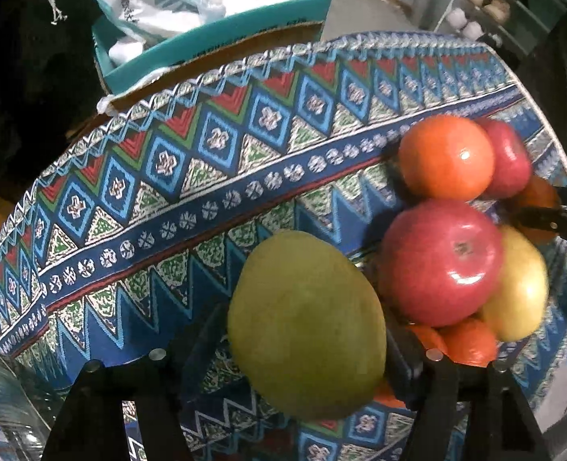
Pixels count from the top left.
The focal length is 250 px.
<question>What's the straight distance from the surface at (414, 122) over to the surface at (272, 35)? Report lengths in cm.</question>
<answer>Looks like 25.2 centimeters.</answer>
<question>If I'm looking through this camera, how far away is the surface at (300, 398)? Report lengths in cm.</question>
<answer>6.6 centimeters from the camera.</answer>
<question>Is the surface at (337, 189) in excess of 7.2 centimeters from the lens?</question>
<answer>Yes</answer>
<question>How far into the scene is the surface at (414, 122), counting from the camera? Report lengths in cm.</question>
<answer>Maybe 17.2 centimeters.</answer>
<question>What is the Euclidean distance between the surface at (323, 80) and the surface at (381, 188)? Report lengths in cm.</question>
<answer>My estimate is 9.0 centimeters.</answer>
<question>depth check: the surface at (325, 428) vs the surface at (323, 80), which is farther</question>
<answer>Probably the surface at (323, 80).</answer>
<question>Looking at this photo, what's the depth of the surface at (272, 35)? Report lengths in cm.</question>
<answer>I'd estimate 27.3 centimeters.</answer>
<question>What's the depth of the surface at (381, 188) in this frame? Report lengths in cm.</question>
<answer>About 15.7 centimeters from the camera.</answer>
